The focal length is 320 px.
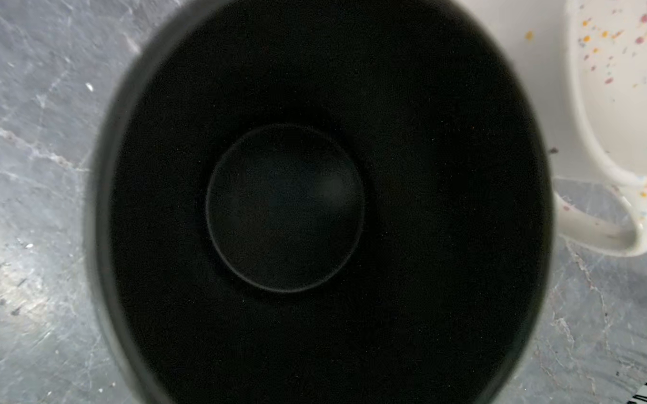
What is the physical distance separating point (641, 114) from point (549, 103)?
0.231 ft

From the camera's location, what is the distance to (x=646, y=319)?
0.277 meters

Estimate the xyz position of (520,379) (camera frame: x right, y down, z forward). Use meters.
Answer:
(0.152, 0.128, 0.236)

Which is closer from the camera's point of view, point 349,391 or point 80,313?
point 349,391

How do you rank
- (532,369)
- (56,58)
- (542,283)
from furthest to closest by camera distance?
(532,369)
(56,58)
(542,283)

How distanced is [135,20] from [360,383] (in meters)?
0.140

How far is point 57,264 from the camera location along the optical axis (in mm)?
131

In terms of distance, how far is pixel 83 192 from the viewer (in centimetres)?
13.0

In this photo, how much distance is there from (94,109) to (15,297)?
76mm

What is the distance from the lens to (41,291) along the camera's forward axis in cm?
13.1

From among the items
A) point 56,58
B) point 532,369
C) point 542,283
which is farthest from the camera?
point 532,369

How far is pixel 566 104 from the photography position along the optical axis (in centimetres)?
7.6

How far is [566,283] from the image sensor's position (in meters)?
0.232

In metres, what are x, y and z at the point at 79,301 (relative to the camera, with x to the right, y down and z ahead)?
(-0.101, 0.039, 0.136)

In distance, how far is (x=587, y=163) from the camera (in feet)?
0.276

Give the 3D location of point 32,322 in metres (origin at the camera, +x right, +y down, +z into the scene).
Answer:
(-0.117, 0.046, 0.132)

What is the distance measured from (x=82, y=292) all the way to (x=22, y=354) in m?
0.032

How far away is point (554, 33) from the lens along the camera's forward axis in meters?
0.073

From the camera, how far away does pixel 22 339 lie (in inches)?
5.19

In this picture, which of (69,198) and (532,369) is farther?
(532,369)

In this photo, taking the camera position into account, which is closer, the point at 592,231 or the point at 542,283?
the point at 542,283

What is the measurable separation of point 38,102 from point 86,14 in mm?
34

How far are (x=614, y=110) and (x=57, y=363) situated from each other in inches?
9.77
